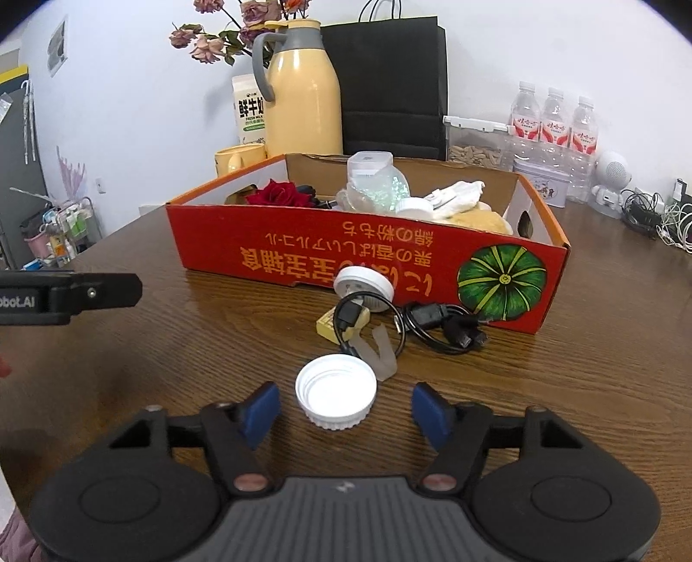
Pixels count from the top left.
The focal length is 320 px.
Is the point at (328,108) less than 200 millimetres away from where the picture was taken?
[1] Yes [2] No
[2]
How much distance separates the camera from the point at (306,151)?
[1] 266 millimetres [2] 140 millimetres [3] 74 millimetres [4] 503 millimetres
[4]
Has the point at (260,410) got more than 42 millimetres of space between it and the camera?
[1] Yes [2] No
[1]
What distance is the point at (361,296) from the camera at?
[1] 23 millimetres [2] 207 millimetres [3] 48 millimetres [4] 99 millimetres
[2]
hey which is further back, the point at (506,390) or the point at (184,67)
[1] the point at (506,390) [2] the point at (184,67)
[2]
